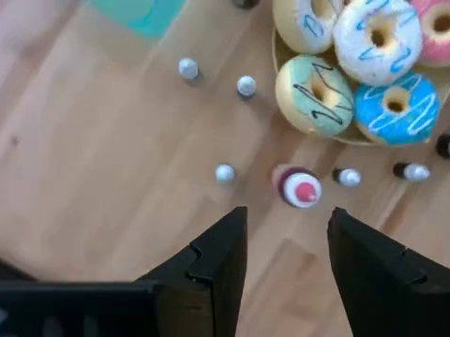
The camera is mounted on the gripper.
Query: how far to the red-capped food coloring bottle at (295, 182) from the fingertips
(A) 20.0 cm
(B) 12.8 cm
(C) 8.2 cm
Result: B
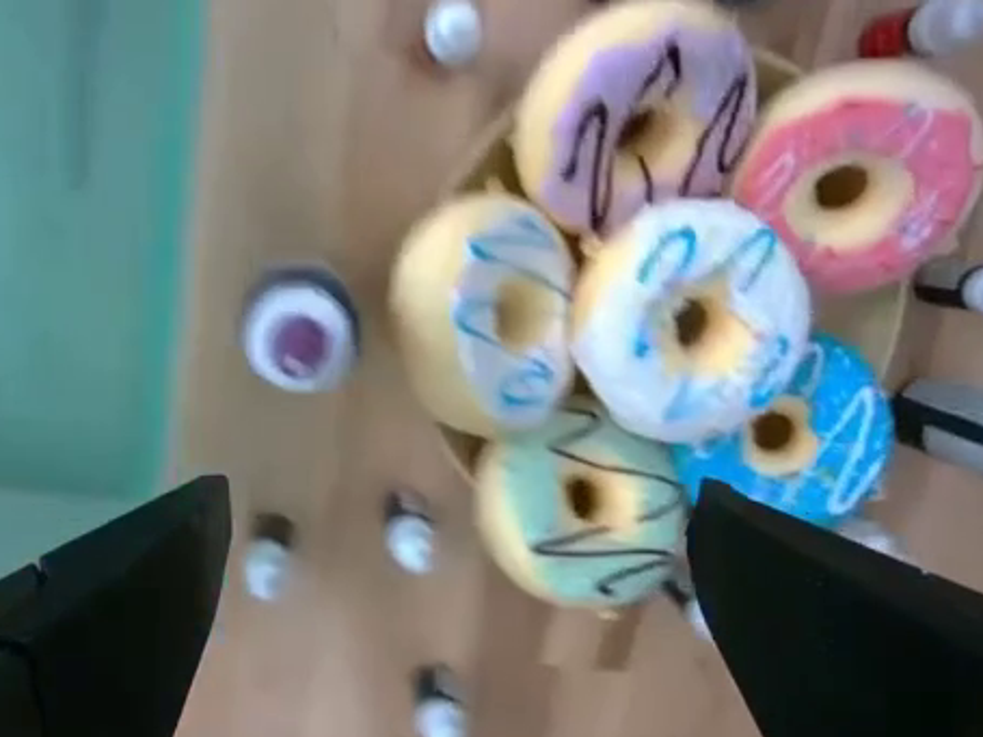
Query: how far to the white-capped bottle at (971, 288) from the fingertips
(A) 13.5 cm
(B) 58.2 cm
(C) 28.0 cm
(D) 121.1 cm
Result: C
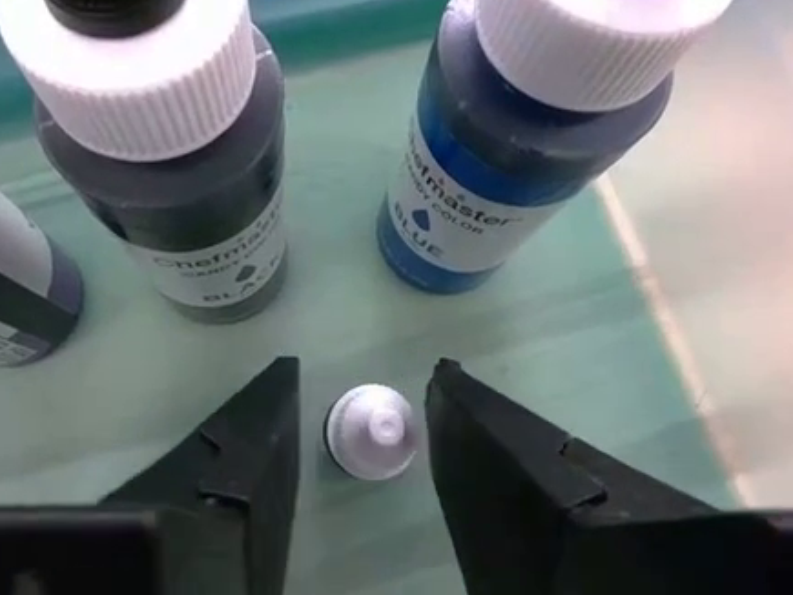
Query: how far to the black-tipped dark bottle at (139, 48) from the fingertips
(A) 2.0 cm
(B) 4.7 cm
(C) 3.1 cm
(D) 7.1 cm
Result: D
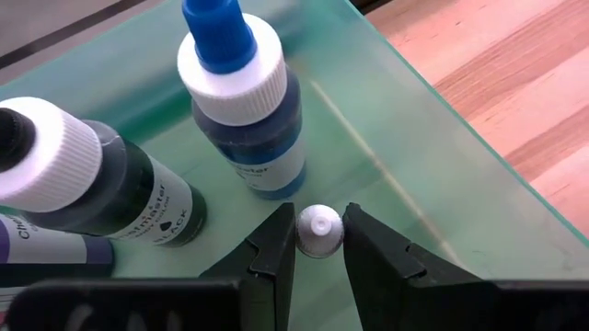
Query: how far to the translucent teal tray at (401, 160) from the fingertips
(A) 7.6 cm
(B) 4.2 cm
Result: A
